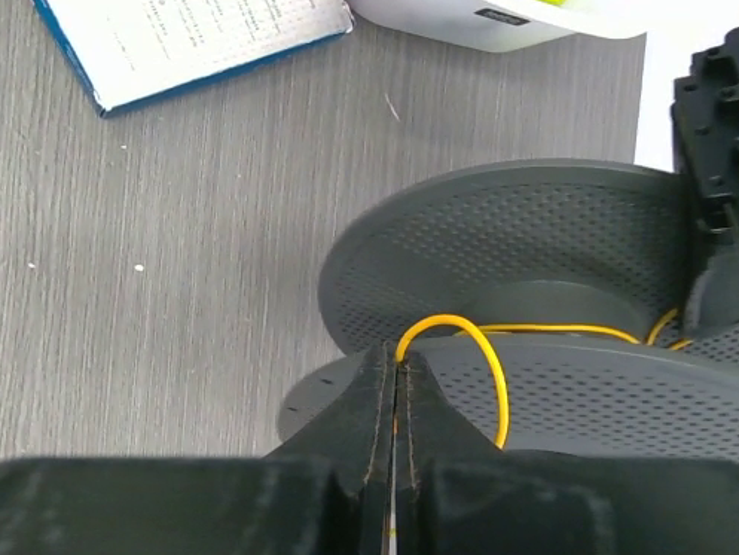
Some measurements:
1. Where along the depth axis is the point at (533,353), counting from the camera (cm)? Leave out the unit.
14.2
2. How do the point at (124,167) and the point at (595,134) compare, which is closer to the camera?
point at (124,167)
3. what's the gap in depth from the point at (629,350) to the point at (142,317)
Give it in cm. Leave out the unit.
27.0
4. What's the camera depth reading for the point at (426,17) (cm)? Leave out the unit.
43.4
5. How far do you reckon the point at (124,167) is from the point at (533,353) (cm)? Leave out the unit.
34.0
